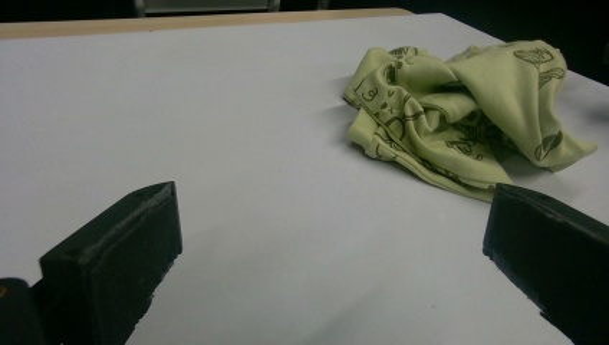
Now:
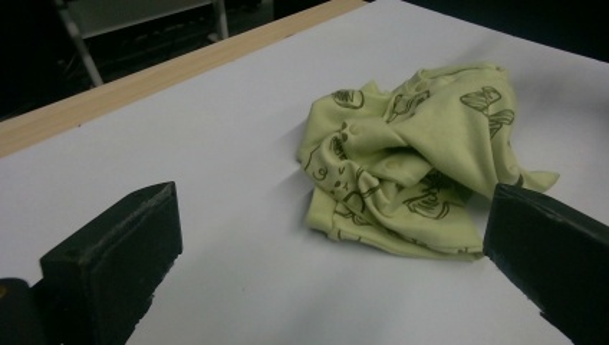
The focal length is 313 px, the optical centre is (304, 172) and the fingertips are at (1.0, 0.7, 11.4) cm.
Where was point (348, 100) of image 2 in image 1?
[402, 53]
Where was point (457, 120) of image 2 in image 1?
[508, 68]
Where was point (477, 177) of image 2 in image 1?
[519, 121]
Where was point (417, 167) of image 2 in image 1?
[463, 102]
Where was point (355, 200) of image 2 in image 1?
[396, 126]
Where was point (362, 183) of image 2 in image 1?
[408, 107]
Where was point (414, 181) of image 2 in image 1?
[458, 115]
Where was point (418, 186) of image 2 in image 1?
[457, 132]
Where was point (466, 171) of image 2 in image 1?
[509, 113]
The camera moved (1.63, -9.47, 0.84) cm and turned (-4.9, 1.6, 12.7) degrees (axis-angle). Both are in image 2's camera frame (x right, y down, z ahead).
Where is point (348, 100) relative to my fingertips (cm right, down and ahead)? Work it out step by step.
Same point in image 1: (402, 53)
Lens distortion: small
With the camera's turn undone = (402, 53) rotated by (4.9, -1.6, -12.7) degrees = (364, 4)
Parallax in y = 4 - 100 = -96 px
Pixels from centre = 4 - 172 = -168 px
Depth = (focal length * move down - pixels from centre * move ahead) / parallax = (313 * (-9.47) - (-168) * 0.84) / (-96) = (-2964.11 - (-141.12)) / (-96) = -2822.99 / (-96) = 29.4 cm
Right of the camera = (x - centre x) * depth / focal length = (348 - 304) * 29.4 / 313 = 4.1 cm
Down from the camera = (y - centre y) * depth / focal length = (100 - 172) * 29.4 / 313 = -6.8 cm
Offset = (right, down, depth) - fingertips = (4.1, -6.8, 29.4) - (1.0, 0.7, 11.4) = (3.1, -7.5, 18.0) cm
Is that point where the fingertips would close? no
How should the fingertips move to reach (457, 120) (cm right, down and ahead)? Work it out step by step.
Same point in image 1: (508, 68)
Lens distortion: small
With the camera's turn undone = (508, 68) rotated by (4.9, -1.6, -12.7) degrees = (472, -3)
Parallax in y = -3 - 120 = -123 px
Pixels from centre = -3 - 172 = -175 px
Depth = (focal length * move down - pixels from centre * move ahead) / parallax = (313 * (-9.47) - (-175) * 0.84) / (-123) = (-2964.11 - (-147)) / (-123) = -2817.11 / (-123) = 22.9 cm
Right of the camera = (x - centre x) * depth / focal length = (457 - 304) * 22.9 / 313 = 11.2 cm
Down from the camera = (y - centre y) * depth / focal length = (120 - 172) * 22.9 / 313 = -3.8 cm
Offset = (right, down, depth) - fingertips = (11.2, -3.8, 22.9) - (1.0, 0.7, 11.4) = (10.2, -4.5, 11.5) cm
Is that point where the fingertips would close? no
